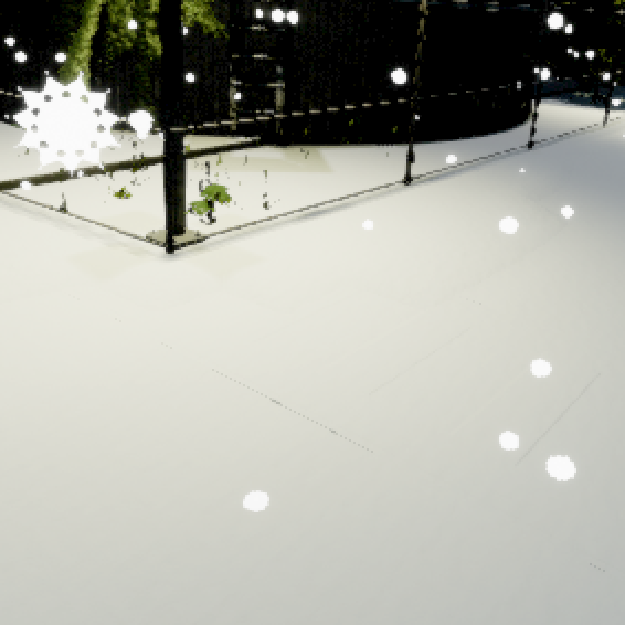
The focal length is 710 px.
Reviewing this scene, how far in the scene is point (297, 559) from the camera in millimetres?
4546

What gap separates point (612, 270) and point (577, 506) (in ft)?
16.5

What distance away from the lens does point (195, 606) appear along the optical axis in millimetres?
4260

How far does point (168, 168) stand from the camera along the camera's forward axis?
27.0ft

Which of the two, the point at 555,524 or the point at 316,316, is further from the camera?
the point at 316,316

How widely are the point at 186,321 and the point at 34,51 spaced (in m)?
8.87

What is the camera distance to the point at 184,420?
5831mm

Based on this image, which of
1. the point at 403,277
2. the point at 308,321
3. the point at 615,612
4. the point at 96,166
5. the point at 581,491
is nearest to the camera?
the point at 615,612

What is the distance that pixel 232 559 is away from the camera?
14.9 ft

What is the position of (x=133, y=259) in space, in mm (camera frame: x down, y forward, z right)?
(-656, 8476, -2014)

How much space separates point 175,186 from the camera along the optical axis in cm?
837

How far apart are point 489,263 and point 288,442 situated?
176 inches

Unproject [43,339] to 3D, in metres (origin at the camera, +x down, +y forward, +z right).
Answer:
(0.20, 6.97, -2.43)

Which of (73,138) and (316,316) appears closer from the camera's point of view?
(73,138)

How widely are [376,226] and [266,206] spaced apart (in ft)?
5.18

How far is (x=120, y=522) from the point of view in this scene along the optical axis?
484cm

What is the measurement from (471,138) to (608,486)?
40.1 feet

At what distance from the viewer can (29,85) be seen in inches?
547

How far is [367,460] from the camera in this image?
541cm

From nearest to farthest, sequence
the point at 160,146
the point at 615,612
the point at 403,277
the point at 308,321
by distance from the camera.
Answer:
1. the point at 615,612
2. the point at 308,321
3. the point at 403,277
4. the point at 160,146

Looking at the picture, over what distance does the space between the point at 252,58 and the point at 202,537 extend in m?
10.2

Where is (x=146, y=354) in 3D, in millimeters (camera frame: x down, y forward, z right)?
(343, 6754, -1461)

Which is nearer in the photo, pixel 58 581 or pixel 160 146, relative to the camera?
pixel 58 581
